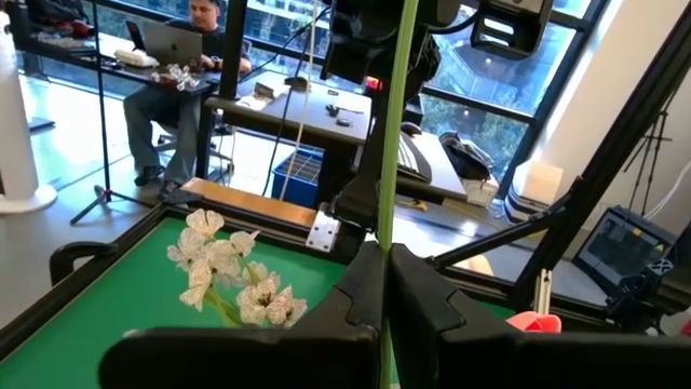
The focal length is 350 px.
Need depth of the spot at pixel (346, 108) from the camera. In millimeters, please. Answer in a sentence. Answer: Measured from the camera, the spot at pixel (346, 108) is 1179 millimeters away.
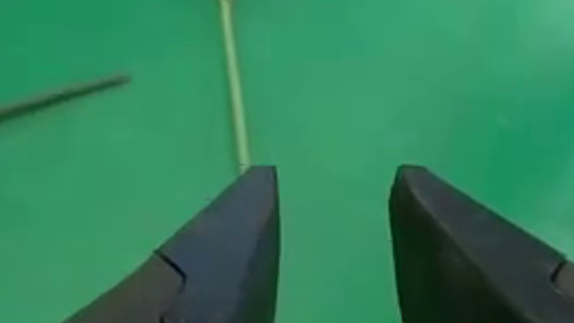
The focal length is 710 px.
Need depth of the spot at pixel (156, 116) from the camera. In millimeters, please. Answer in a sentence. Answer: Measured from the camera, the spot at pixel (156, 116) is 364 millimeters away.
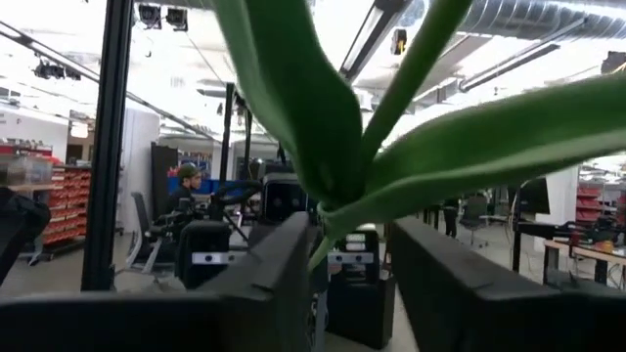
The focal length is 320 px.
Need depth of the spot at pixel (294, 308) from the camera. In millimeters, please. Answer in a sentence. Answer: Measured from the camera, the spot at pixel (294, 308) is 82 millimeters away.
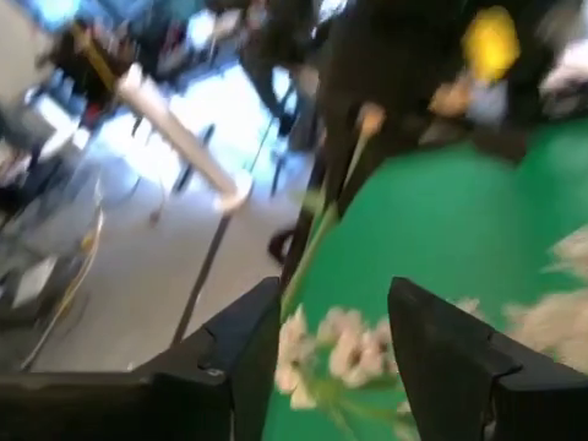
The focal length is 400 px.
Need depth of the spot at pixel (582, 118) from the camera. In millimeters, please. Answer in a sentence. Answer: Measured from the camera, the spot at pixel (582, 118) is 564 millimeters away.
